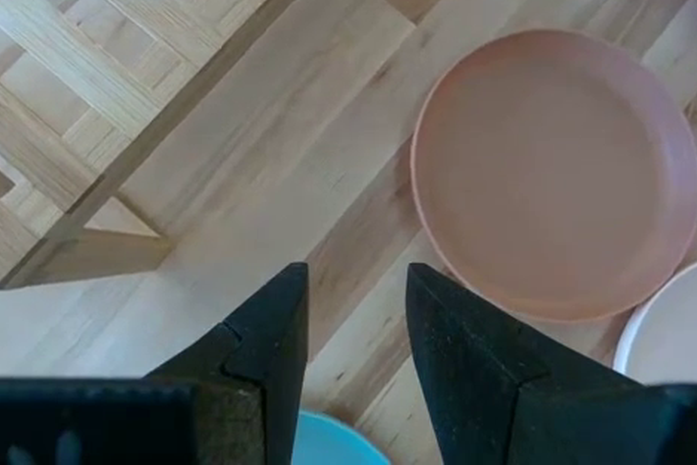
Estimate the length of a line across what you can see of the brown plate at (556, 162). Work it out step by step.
Actual span: about 18.8 cm
Opposite edges: (556, 31), (556, 320)
Apparent span = 320 - 31 = 289 px
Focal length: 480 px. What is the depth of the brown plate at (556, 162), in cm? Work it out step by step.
Depth = focal length * actual span / apparent span = 480 * 18.8 / 289 = 31.2 cm
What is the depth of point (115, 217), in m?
0.294
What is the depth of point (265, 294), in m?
0.087
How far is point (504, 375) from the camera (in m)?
0.063
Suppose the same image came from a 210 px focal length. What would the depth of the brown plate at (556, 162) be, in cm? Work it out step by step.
Depth = focal length * actual span / apparent span = 210 * 18.8 / 289 = 13.7 cm
